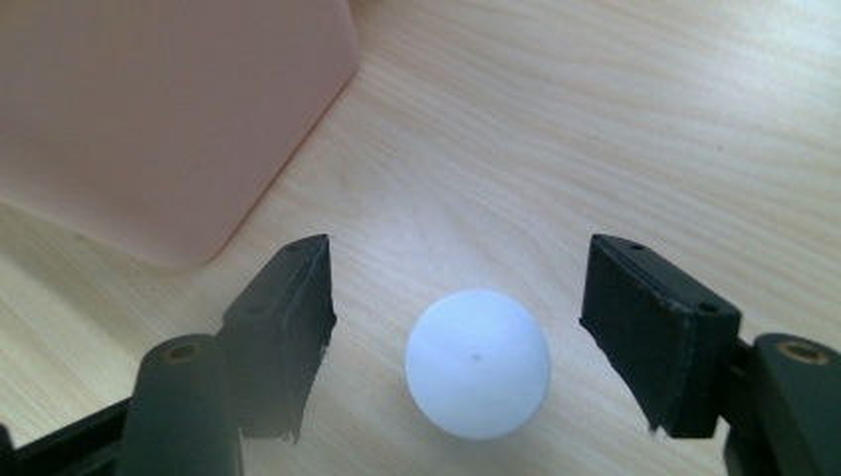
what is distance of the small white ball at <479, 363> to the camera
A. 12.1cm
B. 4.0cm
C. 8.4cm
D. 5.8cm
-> A. 12.1cm
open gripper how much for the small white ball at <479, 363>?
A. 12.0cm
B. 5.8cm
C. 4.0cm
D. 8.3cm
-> C. 4.0cm
